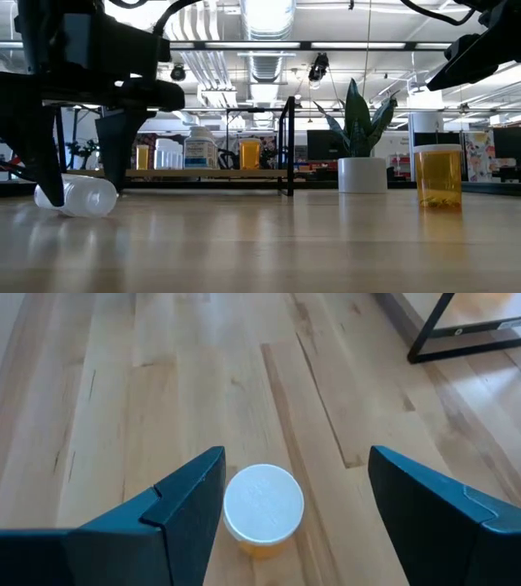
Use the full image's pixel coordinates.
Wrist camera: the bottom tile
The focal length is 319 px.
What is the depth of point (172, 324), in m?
0.348
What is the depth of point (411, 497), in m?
0.080
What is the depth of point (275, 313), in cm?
36.7
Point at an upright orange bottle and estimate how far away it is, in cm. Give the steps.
Location: (263, 510)
Edges: (237, 539), (289, 472)
Apparent span = sqrt((289 - 237)^2 + (539 - 472)^2) = 85 px
Real span: about 4.6 cm
Distance from the camera = focal length * real span / apparent span = 319 * 4.6 / 85 = 17.3 cm
